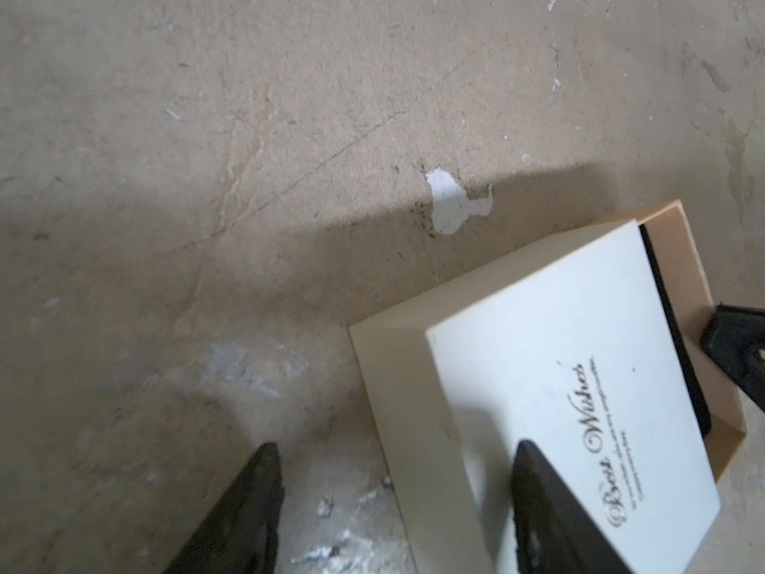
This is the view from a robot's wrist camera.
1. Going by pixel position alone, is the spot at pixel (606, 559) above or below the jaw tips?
In the photo, the spot at pixel (606, 559) is below the jaw tips.
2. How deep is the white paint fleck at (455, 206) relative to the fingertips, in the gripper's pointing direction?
In the gripper's forward direction, the gap from the tips to the white paint fleck at (455, 206) measures 72 mm.
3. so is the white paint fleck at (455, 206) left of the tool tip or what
No
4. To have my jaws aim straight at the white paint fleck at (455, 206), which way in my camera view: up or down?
Seen from the hand camera, aiming at the white paint fleck at (455, 206) calls for a shift up.
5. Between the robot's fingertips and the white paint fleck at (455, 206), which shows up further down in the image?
In the image, the robot's fingertips appear further down.
